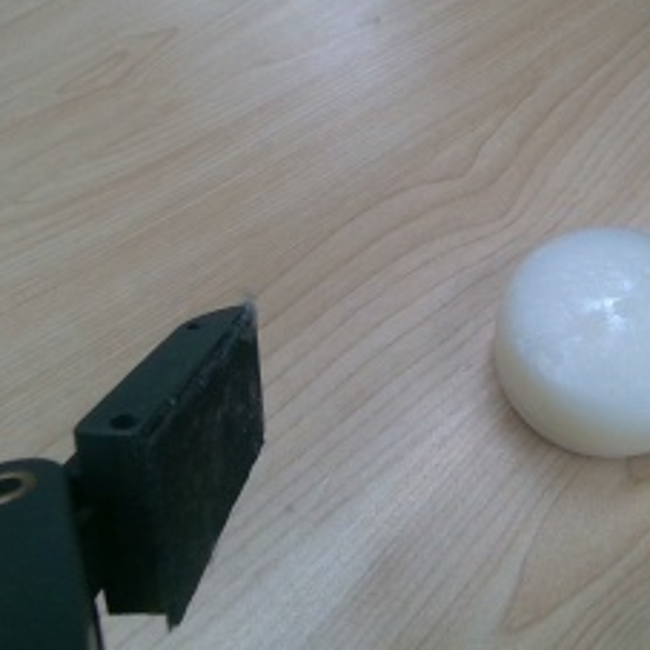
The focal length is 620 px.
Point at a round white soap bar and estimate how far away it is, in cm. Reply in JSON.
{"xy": [611, 296], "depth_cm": 17.2}
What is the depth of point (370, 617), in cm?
16.7
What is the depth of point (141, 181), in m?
0.25
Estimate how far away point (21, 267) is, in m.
0.23
